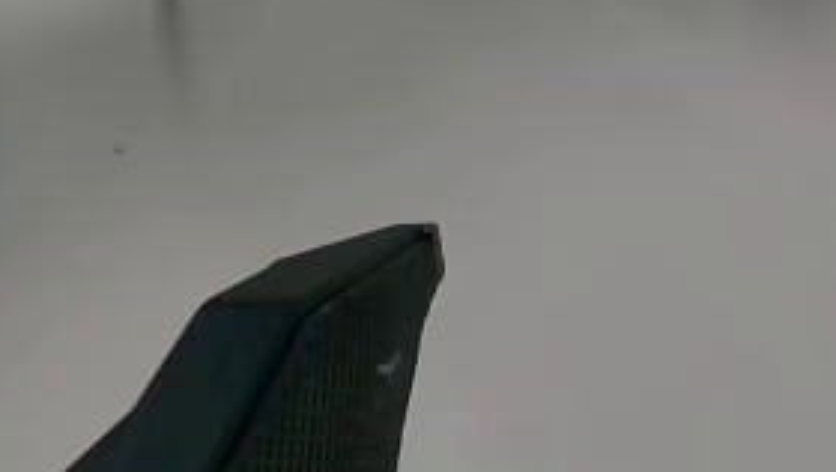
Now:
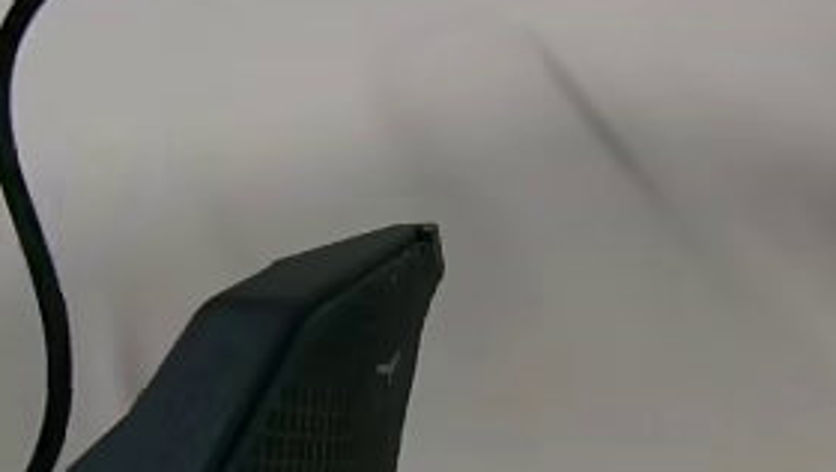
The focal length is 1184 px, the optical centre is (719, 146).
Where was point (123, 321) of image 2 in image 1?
[82, 191]
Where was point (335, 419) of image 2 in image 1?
on the gripper
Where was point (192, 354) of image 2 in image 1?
on the gripper
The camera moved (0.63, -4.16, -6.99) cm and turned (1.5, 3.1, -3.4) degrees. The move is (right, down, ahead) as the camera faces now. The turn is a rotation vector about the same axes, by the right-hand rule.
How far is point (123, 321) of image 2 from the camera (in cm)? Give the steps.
Match in image 1: (82, 191)
Lens distortion: small
Without the rotation = (82, 191) rotated by (-1.5, -3.1, 3.4) degrees = (-6, 183)
Disparity in y = 183 - 321 = -138 px
Pixels from centre = 183 - 146 = 37 px
Depth = (focal length · move down - pixels from centre · move ahead) / disparity = (1184 · (-4.16) - 37 · (-6.99)) / (-138) = (-4925.44 - (-258.63)) / (-138) = -4666.81 / (-138) = 33.8 cm
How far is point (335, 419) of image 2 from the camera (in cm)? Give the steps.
Match in image 1: it moves with the camera, so can't triangulate
Estimated depth ≈ 7.7 cm
